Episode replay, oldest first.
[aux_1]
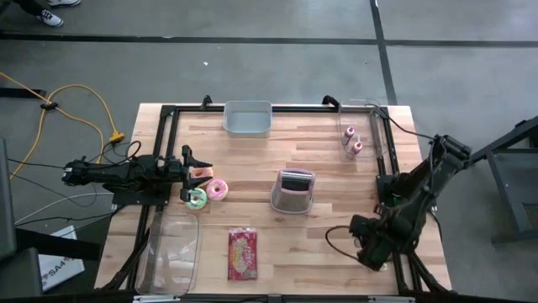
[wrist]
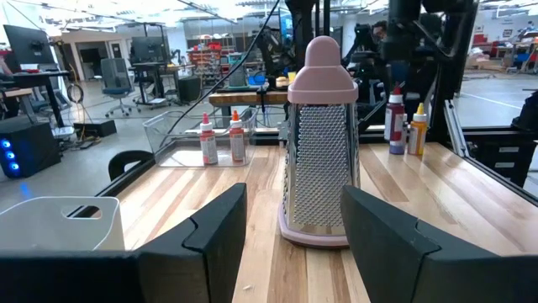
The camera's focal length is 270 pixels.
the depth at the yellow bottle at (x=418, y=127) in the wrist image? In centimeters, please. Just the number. 62.5
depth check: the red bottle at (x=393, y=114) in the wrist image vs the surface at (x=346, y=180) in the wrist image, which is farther red bottle at (x=393, y=114) in the wrist image
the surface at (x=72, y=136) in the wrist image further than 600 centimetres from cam No
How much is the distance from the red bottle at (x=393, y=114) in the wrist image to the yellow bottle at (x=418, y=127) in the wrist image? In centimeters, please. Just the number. 6.8
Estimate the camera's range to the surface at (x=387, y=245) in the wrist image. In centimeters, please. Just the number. 7.2
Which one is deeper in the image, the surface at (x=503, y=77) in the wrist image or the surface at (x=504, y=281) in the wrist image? surface at (x=503, y=77) in the wrist image
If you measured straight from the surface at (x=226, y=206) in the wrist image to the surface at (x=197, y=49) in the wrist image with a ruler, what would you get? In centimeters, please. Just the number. 455.9
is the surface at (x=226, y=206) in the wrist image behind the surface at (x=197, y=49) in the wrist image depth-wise No
